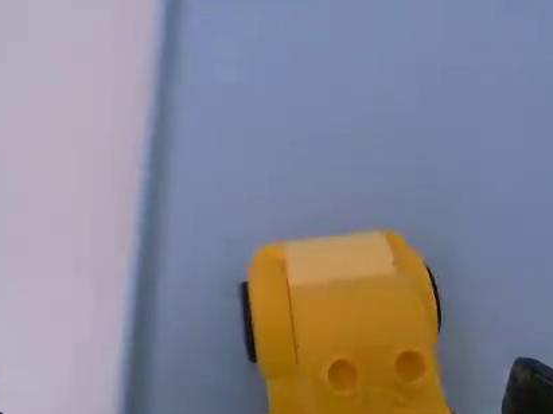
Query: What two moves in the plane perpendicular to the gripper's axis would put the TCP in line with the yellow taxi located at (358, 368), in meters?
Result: 0.028m right / 0.024m down
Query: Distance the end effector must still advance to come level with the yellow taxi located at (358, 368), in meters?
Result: 0.030m
